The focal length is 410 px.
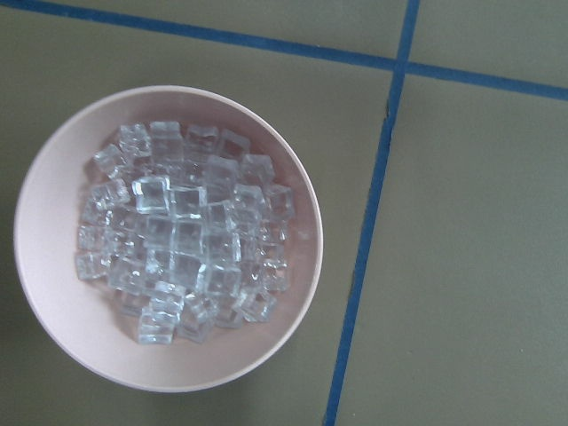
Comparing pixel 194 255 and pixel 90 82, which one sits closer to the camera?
pixel 194 255

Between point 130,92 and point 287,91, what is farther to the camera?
point 287,91

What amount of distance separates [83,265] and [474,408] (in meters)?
0.357

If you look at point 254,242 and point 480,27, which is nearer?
point 254,242

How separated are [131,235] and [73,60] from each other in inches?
6.67

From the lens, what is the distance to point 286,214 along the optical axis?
315 millimetres

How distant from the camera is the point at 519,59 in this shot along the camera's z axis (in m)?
0.345

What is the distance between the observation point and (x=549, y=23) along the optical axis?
0.342 metres

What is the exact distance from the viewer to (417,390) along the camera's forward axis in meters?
0.369

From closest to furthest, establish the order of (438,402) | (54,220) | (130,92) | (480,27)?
(130,92), (54,220), (480,27), (438,402)

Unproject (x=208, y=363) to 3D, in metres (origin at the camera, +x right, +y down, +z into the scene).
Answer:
(-0.056, 0.110, 0.299)

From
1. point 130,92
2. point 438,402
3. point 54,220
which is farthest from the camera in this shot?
point 438,402

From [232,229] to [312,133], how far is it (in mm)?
112

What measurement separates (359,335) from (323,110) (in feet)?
0.661

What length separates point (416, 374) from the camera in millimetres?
368

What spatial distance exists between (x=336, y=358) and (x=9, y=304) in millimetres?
303

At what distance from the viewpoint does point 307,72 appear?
0.351 m

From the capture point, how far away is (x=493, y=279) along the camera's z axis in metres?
0.360

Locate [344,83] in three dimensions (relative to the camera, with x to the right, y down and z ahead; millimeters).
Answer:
(51, -109, 351)

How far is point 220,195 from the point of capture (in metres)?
0.309

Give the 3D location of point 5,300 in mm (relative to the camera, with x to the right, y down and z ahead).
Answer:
(-256, 81, 375)

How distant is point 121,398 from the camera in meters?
0.378

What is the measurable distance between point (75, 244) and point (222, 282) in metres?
0.119
